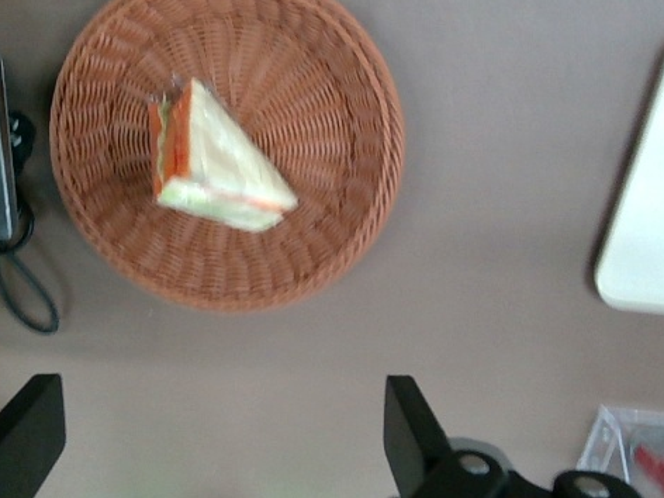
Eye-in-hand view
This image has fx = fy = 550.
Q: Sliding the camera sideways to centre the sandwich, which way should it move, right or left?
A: Left.
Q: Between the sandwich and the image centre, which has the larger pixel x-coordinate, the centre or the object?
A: The centre.
